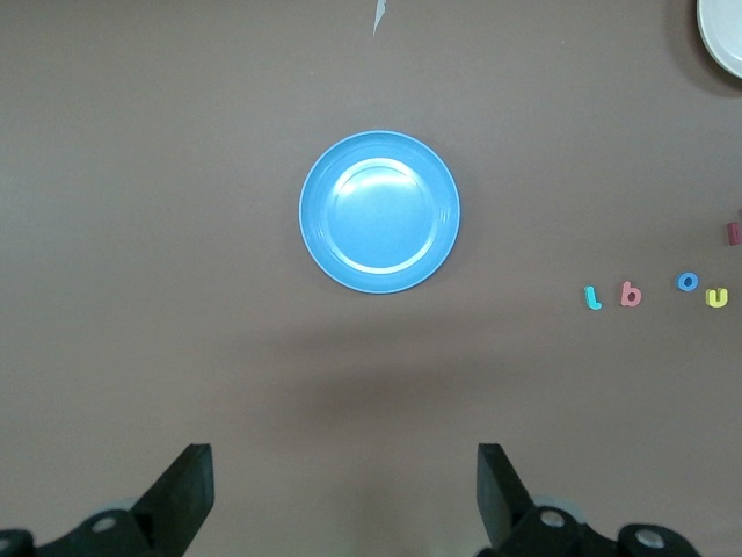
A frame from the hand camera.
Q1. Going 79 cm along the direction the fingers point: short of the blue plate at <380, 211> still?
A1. no

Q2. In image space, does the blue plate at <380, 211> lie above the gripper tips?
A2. yes

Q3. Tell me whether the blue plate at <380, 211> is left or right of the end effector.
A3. right

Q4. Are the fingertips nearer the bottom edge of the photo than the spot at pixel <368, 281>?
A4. yes

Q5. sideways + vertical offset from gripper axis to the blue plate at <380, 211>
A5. right: 1.7 cm, up: 11.7 cm

